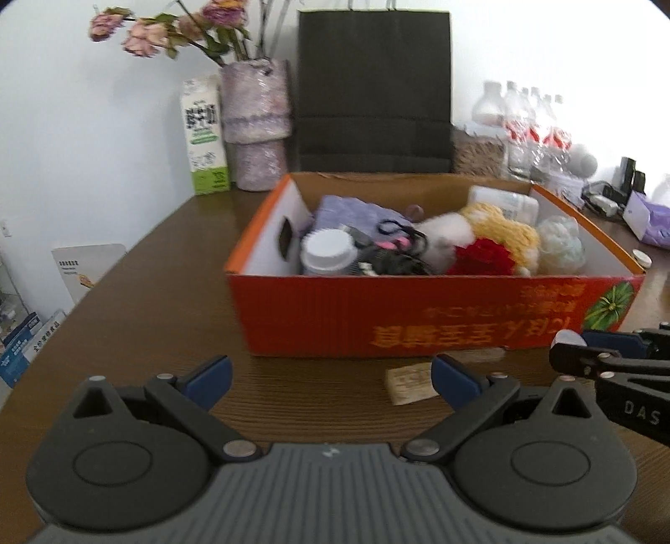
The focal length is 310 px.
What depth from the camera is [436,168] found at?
48.6 cm

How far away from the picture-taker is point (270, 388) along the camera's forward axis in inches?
7.69

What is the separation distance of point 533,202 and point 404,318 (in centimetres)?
23.7

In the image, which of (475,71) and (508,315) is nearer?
(508,315)

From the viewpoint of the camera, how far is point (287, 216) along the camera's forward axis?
309mm

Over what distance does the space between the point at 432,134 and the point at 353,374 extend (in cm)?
42.4

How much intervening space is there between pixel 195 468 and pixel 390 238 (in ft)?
0.796

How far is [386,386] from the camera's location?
19.3cm

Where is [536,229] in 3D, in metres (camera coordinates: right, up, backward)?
(0.205, 0.051, -0.262)

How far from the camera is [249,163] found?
1.706ft

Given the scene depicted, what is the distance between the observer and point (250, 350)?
0.701ft

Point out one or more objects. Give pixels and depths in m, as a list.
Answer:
- small tan packet (411, 383): 0.179 m
- wooden table (176, 293): 0.291 m

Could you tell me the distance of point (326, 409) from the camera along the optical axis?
0.594 feet

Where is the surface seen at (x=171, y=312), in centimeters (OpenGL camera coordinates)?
(-15.0, -3.0, -26.6)

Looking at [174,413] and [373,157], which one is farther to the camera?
[373,157]

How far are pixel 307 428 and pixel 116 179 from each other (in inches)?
32.26

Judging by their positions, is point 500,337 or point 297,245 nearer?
point 500,337

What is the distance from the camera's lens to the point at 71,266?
831 millimetres
